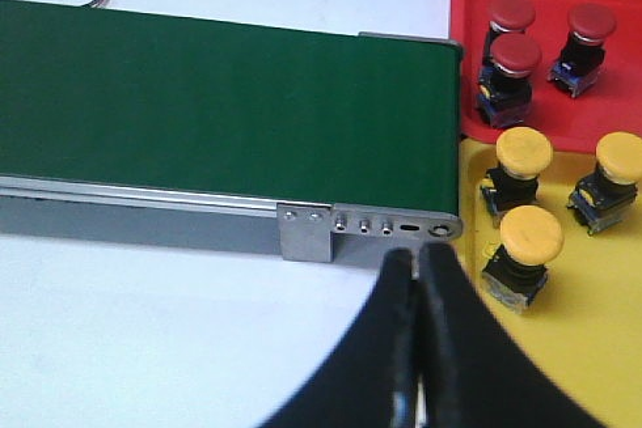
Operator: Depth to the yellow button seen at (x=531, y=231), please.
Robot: About 15.0 inches.
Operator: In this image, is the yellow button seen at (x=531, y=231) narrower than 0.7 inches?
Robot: No.
